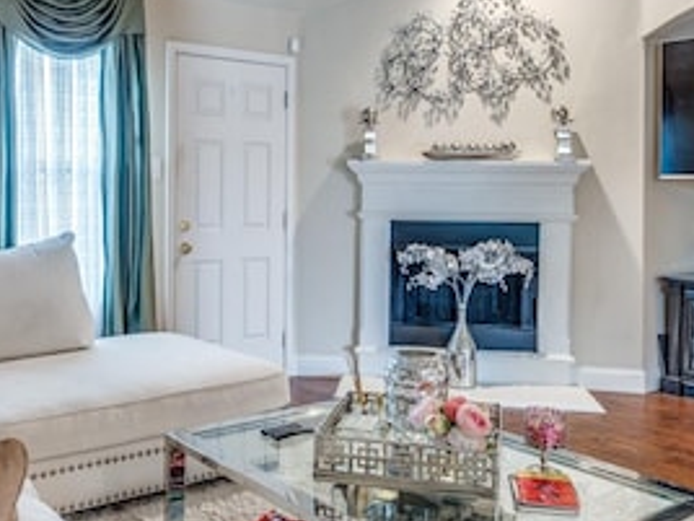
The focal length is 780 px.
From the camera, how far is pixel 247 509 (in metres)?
2.82

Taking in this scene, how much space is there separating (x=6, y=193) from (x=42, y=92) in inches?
23.7

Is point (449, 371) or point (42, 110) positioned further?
point (42, 110)

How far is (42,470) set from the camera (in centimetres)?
258

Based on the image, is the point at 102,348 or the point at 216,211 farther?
the point at 216,211

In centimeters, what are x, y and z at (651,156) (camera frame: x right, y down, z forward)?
(177, -62, 475)

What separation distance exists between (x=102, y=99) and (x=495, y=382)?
113 inches

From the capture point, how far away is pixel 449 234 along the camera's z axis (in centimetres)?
498

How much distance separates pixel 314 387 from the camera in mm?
4786

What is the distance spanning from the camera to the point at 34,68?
13.0 feet

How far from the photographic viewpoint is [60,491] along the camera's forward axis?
2630mm

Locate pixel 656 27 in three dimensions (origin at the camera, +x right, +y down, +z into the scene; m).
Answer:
(1.76, -1.35, 4.60)

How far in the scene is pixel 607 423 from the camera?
415 centimetres

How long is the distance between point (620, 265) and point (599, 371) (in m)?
0.65

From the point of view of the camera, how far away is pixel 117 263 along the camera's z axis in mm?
4218

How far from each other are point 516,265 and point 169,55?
236 centimetres

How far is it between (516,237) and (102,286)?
2.50 m

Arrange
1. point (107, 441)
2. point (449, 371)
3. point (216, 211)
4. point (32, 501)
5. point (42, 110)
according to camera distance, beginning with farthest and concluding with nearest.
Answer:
point (216, 211), point (42, 110), point (107, 441), point (449, 371), point (32, 501)

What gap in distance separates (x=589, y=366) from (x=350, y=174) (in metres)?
1.87

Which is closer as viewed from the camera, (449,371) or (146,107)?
(449,371)

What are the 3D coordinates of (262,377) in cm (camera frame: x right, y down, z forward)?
(-34, 46, 309)

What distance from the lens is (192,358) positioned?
3.14 metres

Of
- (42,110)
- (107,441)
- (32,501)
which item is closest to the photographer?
(32,501)
